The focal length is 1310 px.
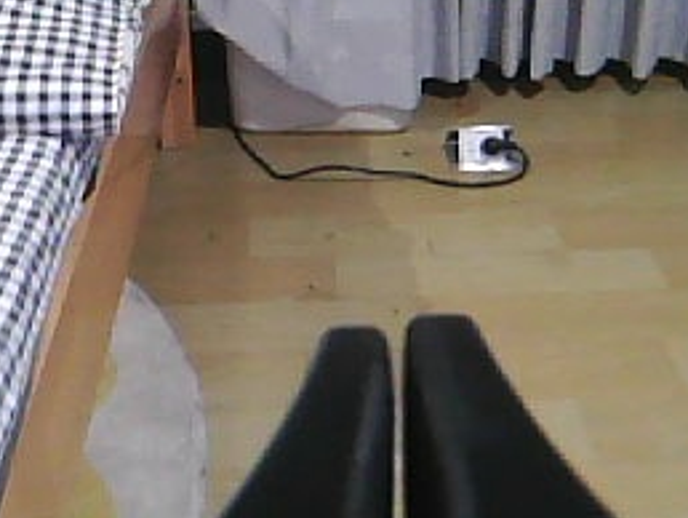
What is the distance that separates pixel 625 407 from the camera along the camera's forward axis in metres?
1.622

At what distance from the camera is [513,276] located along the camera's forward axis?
1.964 metres

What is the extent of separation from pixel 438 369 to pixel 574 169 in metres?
2.193

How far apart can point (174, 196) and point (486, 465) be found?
210.8cm

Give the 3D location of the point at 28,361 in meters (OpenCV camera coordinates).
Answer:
(-0.244, 0.077, 1.056)

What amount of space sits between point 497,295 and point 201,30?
2.405 feet

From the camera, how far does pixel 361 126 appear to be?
93.49 inches

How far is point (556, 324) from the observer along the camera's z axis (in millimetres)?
1857

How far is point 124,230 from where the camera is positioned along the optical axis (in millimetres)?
1539

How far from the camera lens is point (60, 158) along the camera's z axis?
1.253m

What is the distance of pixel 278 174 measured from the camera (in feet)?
7.376

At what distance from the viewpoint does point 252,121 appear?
237.1 cm

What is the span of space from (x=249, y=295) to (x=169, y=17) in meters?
0.444

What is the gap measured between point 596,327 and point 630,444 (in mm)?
315

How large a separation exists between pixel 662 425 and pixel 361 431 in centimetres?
155.0

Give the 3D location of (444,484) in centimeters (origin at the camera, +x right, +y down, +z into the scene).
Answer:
(0.7, 1.6, 9.6)

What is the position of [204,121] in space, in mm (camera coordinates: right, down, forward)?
(-255, -250, 2410)

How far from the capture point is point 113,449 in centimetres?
148.1
